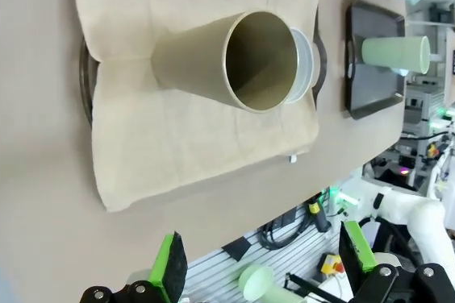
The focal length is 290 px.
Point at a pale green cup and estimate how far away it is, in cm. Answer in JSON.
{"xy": [408, 53], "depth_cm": 56.7}
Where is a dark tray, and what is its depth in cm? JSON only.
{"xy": [373, 87], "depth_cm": 75.0}
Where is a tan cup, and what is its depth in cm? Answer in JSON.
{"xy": [235, 60], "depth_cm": 31.5}
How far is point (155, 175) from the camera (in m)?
0.347
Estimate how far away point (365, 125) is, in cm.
75.9
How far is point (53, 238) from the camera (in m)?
0.282
